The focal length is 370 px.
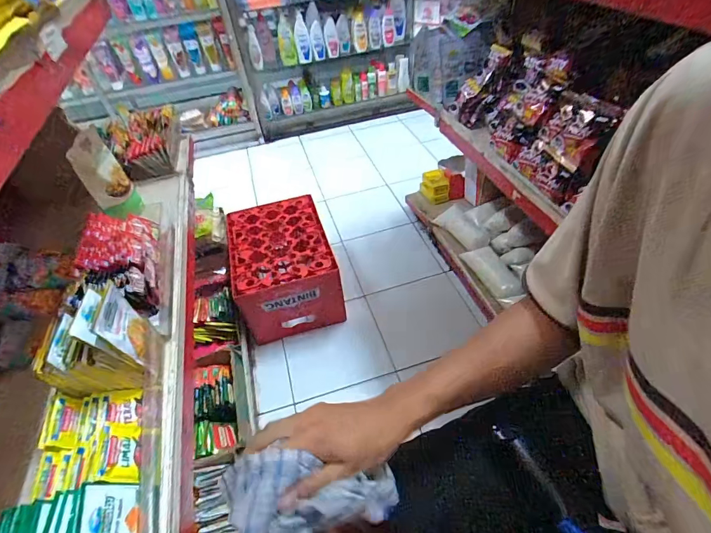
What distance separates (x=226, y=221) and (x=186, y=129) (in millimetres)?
963

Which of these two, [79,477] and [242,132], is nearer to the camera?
[79,477]

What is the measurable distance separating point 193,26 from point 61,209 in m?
1.37

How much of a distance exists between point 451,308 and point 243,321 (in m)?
0.72

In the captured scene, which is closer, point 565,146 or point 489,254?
point 565,146

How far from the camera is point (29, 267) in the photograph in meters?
0.69

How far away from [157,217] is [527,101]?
2.700ft

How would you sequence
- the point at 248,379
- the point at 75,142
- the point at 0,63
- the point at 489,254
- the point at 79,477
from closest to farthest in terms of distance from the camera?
1. the point at 0,63
2. the point at 79,477
3. the point at 75,142
4. the point at 248,379
5. the point at 489,254

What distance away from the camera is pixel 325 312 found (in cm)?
115.6

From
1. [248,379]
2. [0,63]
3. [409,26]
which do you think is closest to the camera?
[0,63]

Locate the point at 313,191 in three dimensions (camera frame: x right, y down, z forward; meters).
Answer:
(-0.260, -0.467, 2.334)

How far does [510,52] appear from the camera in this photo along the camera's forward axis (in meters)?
0.87

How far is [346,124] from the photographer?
6.664ft

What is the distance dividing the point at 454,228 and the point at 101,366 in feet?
3.64

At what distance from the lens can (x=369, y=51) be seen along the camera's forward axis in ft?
6.49

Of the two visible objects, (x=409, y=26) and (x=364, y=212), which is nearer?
(x=364, y=212)

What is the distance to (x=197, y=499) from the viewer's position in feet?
2.45

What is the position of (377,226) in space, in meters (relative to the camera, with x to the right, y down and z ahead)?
(0.087, -0.160, 1.479)

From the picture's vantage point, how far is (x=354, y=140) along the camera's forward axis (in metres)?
2.08

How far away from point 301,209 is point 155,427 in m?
0.82

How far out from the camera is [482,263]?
114.7cm

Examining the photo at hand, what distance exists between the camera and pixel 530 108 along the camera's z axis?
0.79 metres

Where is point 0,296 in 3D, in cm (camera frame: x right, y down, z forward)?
(-59.7, 5.1, 62.8)
